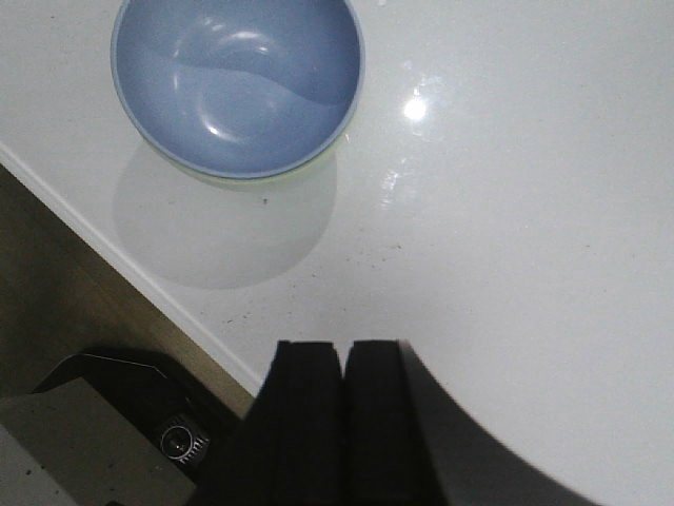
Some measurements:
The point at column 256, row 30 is 3 cm above the table.
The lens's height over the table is 32 cm.
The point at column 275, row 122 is 2 cm above the table.
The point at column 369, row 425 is 22 cm above the table.
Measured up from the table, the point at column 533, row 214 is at 0 cm.
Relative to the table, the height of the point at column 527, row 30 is 0 cm.
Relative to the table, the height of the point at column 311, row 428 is 23 cm.
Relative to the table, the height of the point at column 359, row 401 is 22 cm.
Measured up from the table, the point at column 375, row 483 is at 23 cm.
